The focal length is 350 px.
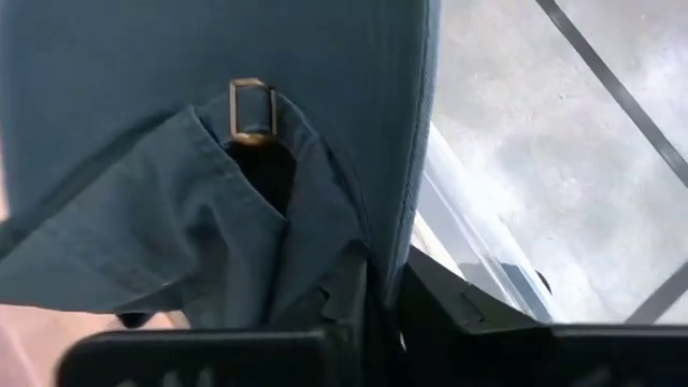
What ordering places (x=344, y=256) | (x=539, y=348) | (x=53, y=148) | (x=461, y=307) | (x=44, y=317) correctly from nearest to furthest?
1. (x=539, y=348)
2. (x=461, y=307)
3. (x=344, y=256)
4. (x=53, y=148)
5. (x=44, y=317)

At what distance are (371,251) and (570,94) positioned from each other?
5.199ft

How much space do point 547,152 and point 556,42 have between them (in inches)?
18.94

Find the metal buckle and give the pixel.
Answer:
[249,108]

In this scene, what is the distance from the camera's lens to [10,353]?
0.735ft

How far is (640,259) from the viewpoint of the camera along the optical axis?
124.3 cm

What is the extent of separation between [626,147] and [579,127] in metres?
0.202

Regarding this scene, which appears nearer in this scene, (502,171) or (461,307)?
(461,307)

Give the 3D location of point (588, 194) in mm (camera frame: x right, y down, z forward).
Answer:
(892, -3, 1276)

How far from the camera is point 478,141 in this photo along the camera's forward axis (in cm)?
126.3

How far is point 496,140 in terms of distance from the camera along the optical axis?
4.177 ft

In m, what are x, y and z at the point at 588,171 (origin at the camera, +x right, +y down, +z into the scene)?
(0.907, -0.088, 1.297)

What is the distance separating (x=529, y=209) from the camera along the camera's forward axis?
1234 mm

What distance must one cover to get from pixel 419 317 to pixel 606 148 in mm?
1603

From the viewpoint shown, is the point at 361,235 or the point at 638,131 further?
the point at 638,131

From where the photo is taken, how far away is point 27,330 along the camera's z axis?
0.747 ft

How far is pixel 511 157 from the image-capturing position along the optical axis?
126.7 cm

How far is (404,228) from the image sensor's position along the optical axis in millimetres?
89
